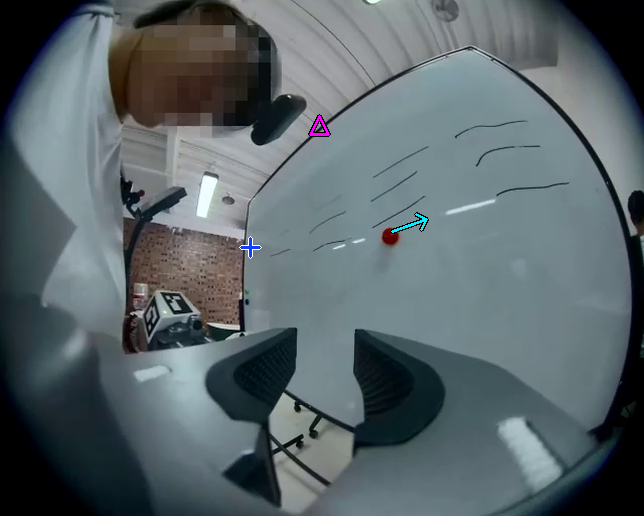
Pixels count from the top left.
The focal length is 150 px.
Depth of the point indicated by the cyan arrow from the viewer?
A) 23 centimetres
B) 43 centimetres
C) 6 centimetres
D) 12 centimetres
A
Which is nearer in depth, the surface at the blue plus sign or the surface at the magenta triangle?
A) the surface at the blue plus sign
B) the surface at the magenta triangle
A
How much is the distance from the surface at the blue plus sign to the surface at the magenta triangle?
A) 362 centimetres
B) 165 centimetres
B
